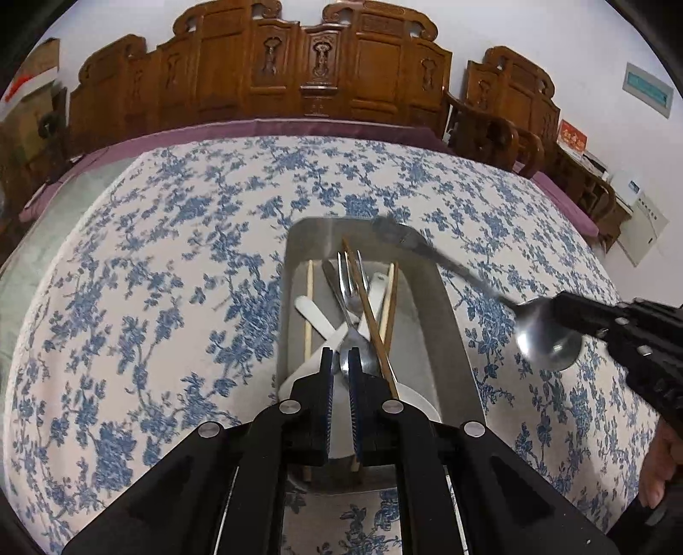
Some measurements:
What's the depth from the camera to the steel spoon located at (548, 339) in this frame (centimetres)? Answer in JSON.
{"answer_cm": 12.4}

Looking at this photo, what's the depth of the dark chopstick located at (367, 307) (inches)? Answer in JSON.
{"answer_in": 8.0}

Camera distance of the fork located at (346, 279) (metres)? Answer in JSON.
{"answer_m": 0.236}

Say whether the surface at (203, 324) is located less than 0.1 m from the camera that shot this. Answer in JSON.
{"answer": false}

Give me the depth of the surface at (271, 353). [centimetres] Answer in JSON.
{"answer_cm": 19.8}

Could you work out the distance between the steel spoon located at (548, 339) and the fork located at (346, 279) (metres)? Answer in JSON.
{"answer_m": 0.172}

